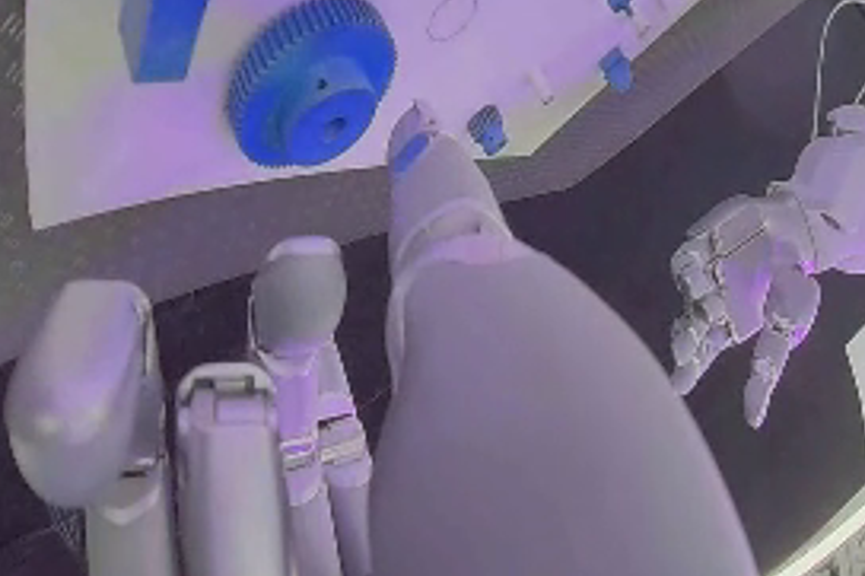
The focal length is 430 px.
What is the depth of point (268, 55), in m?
0.11
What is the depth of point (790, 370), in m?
0.85
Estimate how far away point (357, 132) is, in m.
0.15
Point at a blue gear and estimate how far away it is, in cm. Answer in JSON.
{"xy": [313, 81], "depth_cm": 11.8}
